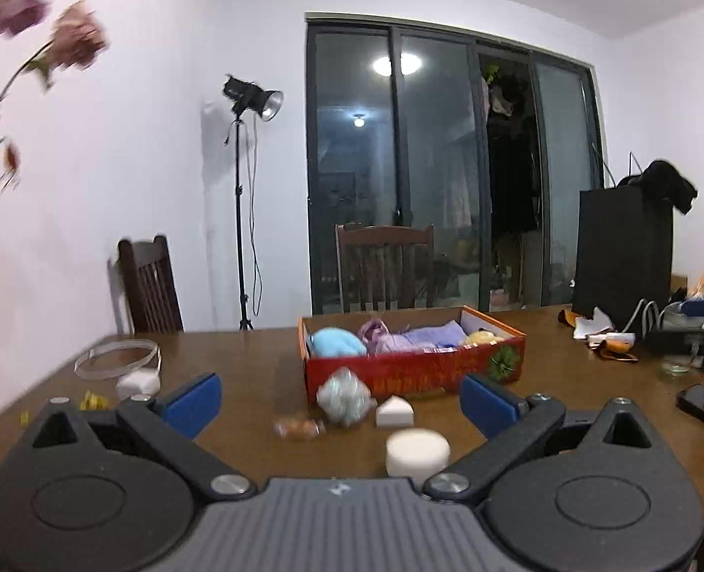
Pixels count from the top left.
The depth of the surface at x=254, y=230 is 2.045 m.
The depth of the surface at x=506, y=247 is 2.596 m.
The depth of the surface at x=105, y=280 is 0.802 m.
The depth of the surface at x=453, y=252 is 2.423 m.
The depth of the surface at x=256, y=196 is 2.020 m.
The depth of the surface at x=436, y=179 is 2.319 m.
